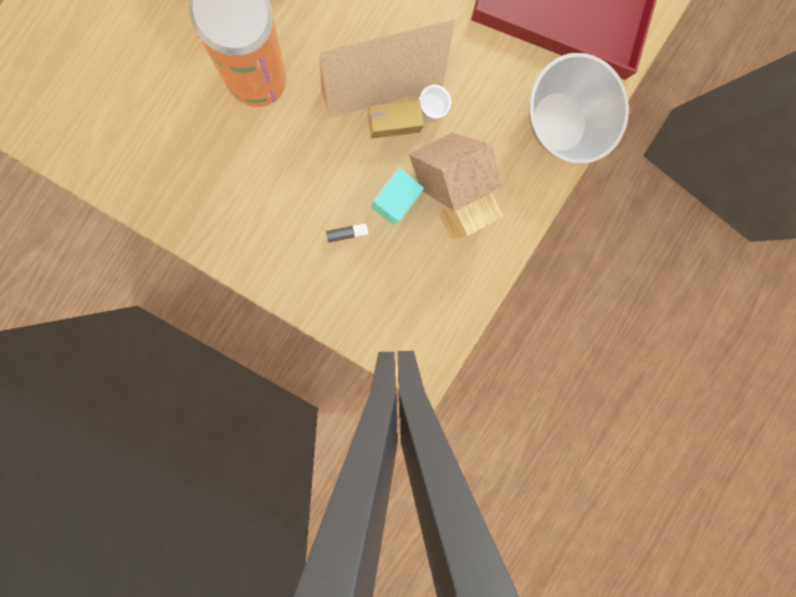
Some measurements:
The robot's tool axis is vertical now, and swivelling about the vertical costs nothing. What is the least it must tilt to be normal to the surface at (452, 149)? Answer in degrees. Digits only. 63
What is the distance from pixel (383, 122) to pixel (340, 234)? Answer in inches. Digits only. 5
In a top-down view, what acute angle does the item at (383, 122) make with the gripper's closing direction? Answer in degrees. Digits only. 8
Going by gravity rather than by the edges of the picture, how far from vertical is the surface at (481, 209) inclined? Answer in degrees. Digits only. 90
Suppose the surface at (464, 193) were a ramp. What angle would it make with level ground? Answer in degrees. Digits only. 27
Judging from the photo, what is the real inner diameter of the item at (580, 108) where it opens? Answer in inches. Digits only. 4
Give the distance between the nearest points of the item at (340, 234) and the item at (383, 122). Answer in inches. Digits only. 4
